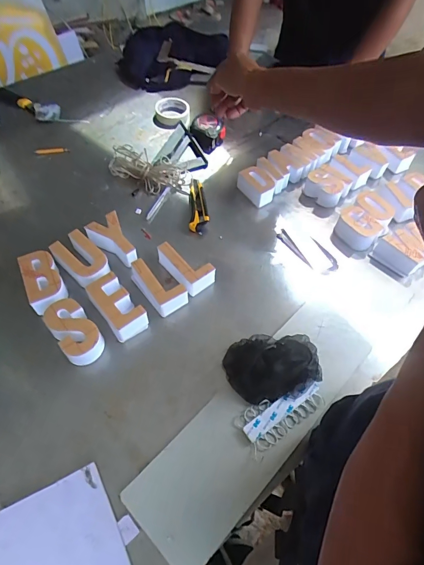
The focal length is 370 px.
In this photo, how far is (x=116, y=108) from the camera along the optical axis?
3.258ft

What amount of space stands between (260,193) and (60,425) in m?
0.59

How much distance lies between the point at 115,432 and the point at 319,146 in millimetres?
768

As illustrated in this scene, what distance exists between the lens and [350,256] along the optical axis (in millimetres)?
758

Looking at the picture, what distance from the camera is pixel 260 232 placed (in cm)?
78.7

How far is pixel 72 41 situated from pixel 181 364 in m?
1.81

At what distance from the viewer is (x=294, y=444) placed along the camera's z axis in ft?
1.79

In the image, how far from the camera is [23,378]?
59.3cm

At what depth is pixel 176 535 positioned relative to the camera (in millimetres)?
486

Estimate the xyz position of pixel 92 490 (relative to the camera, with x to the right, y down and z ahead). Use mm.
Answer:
(-165, 287, 505)

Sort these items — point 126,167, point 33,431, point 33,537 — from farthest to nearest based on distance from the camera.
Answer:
point 126,167 → point 33,431 → point 33,537

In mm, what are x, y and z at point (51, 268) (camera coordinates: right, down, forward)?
(-288, -26, 654)

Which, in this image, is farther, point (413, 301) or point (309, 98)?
point (413, 301)

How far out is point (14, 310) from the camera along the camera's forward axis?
659 millimetres

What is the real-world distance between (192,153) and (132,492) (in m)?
0.72

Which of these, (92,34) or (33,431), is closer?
(33,431)

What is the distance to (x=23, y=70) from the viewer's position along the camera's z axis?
1597mm

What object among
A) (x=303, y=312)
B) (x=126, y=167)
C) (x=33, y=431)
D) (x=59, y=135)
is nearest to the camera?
(x=33, y=431)

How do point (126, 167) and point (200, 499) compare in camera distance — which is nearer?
point (200, 499)

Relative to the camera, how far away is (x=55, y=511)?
0.49 metres

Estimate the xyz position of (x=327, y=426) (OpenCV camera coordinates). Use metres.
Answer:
(0.130, 0.162, 0.409)

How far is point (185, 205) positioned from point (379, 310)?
0.46 meters

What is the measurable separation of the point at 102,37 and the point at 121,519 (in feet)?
8.52
